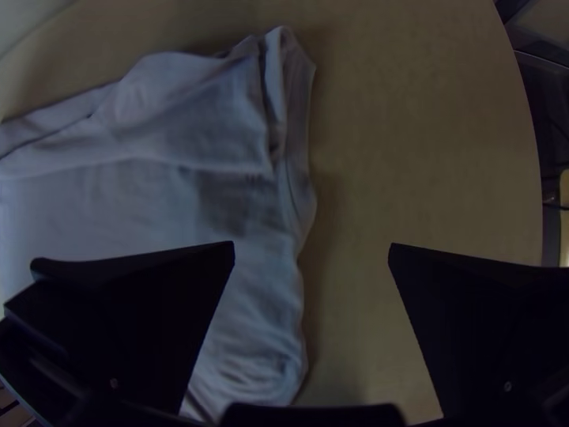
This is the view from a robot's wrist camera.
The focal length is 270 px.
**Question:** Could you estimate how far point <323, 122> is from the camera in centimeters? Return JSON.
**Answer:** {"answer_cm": 23.6}

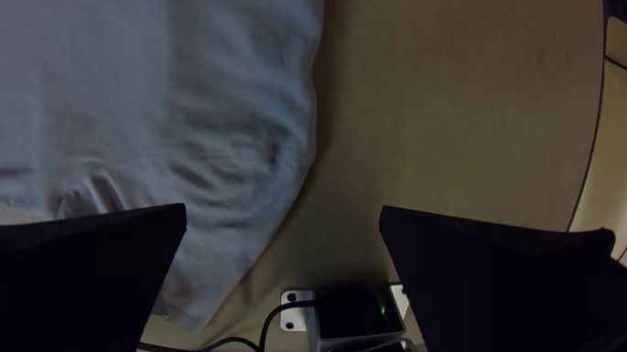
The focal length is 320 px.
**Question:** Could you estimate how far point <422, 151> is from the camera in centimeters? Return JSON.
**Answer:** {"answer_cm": 21.0}

